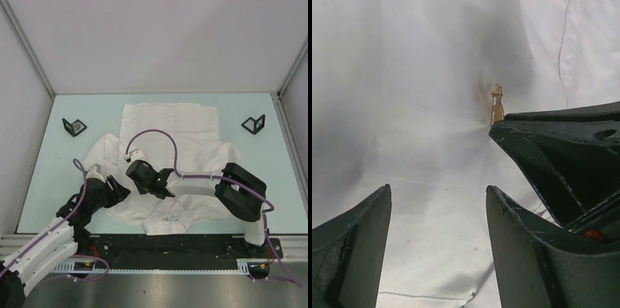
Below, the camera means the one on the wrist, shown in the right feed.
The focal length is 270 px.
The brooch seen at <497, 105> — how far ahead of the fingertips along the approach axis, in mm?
The brooch seen at <497, 105> is 77 mm ahead.
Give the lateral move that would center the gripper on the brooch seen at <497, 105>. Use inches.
Best guess: 1.7 in to the right.
